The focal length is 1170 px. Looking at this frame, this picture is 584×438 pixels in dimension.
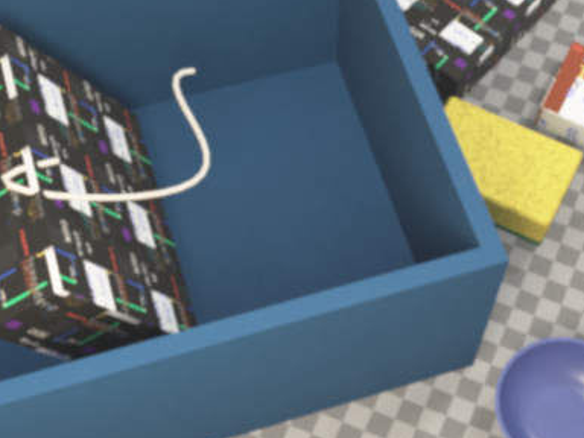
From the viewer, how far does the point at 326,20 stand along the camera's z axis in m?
0.919

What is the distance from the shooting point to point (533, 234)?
876 millimetres

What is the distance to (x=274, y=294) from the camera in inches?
34.13

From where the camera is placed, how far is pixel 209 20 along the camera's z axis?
0.879 metres

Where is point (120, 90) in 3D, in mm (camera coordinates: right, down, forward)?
(-133, -100, 921)

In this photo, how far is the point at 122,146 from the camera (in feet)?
2.814

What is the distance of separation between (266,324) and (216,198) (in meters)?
0.249

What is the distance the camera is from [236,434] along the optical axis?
0.813 m

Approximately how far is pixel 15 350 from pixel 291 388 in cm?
21.3

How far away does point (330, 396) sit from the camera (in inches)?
31.67

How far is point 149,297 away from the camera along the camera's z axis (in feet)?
2.560

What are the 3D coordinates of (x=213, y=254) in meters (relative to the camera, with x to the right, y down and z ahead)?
(-0.059, 0.027, 0.883)

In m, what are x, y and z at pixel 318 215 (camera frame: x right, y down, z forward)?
(0.021, -0.003, 0.899)

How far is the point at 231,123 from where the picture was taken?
0.940m
